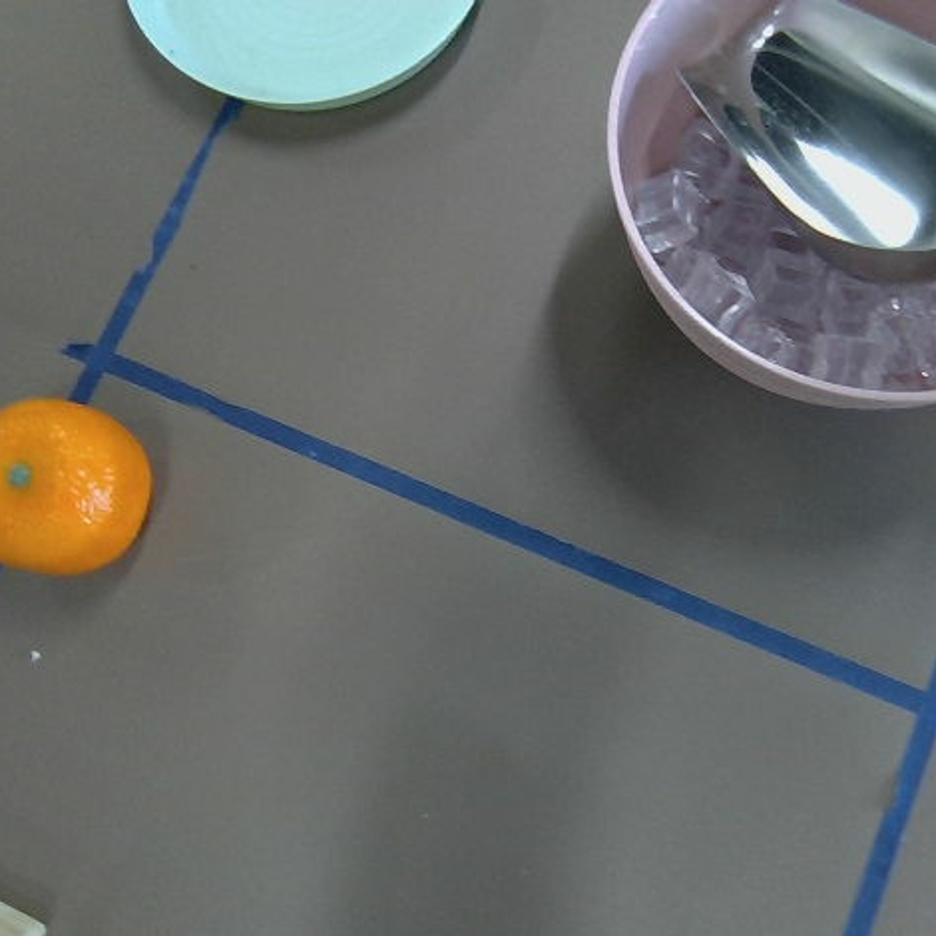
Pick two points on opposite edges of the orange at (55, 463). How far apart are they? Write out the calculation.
Real span ~ 7.0 cm
Edges: (29, 568), (71, 402)
Apparent span = sqrt((71 - 29)**2 + (568 - 402)**2) = 171 px
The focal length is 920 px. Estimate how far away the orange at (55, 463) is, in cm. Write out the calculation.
Depth = focal length * real span / apparent span = 920 * 7.0 / 171 = 37.7 cm
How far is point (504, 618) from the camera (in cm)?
39.9
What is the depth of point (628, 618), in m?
0.40
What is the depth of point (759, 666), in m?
0.39
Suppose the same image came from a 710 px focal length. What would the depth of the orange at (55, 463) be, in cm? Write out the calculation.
Depth = focal length * real span / apparent span = 710 * 7.0 / 171 = 29.1 cm
